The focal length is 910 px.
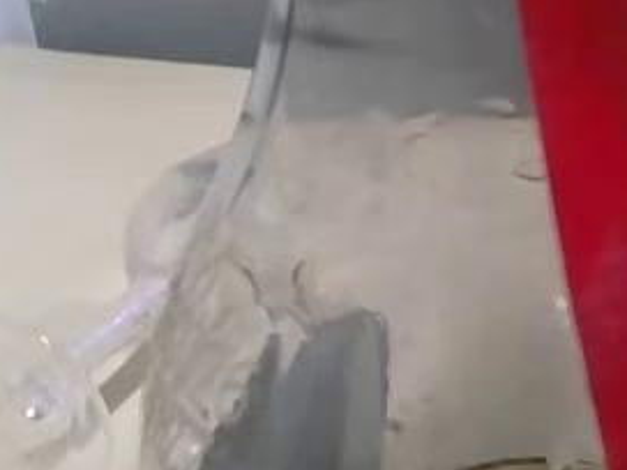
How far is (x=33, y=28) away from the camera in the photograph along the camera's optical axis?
909 millimetres

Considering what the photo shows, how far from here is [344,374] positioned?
60 millimetres

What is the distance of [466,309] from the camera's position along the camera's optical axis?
0.192 feet

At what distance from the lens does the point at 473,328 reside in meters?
0.058

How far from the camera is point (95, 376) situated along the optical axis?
360 millimetres

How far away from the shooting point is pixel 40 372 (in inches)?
13.35

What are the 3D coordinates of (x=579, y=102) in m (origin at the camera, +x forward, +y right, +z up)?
(0.057, 0.017, 0.009)

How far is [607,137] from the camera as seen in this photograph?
5.7cm

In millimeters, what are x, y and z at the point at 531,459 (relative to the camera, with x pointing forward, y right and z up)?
(56, 14, -14)

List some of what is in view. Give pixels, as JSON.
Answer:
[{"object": "wine glass", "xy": [49, 385]}]

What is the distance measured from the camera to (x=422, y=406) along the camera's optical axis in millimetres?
58
